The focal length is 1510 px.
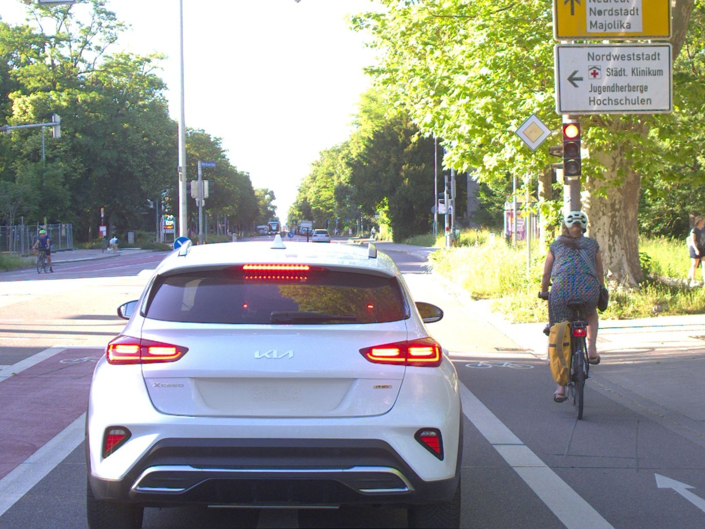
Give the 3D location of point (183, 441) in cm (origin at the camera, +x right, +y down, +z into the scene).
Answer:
(-76, 78, 675)

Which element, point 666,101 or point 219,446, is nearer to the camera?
point 219,446

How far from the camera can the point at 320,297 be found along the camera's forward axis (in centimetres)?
690

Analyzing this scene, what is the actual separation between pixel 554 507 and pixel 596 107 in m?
14.8

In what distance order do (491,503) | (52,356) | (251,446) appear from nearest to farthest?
1. (251,446)
2. (491,503)
3. (52,356)

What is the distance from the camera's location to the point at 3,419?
12359 millimetres

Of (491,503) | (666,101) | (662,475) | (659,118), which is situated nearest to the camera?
(491,503)

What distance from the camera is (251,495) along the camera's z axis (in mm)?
6681

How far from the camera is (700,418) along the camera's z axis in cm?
1278

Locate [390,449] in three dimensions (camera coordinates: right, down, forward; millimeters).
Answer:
(167, 817, 6698)

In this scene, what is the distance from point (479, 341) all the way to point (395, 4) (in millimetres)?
8599

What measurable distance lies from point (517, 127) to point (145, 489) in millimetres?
18443

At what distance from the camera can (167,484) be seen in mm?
6707

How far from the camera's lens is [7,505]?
8.52 meters

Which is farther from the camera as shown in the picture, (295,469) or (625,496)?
(625,496)

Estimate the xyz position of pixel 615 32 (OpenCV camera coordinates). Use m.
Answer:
(3.97, -3.48, 22.81)

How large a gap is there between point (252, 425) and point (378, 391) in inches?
23.2

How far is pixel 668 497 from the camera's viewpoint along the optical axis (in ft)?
29.9

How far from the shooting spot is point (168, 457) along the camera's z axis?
6.75m

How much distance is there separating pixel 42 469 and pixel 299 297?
3.63m

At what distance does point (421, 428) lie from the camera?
22.4ft

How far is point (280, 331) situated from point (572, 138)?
823 inches

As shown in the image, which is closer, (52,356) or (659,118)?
(52,356)
